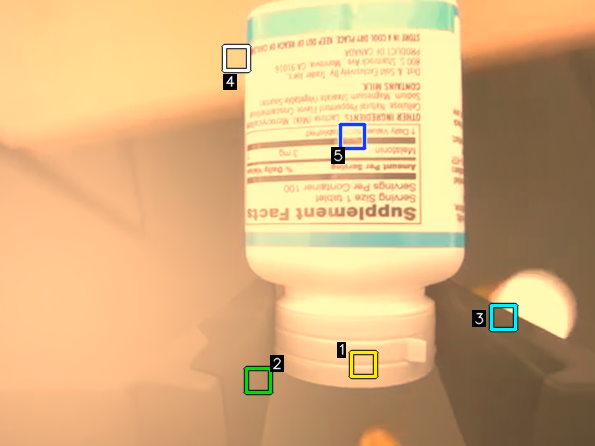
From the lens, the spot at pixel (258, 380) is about 8 cm away.
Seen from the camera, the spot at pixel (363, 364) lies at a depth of 8 cm.
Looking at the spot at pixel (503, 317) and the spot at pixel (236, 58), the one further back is the spot at pixel (236, 58).
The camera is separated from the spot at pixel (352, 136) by 8 cm.
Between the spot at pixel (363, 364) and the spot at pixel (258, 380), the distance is 2 cm.
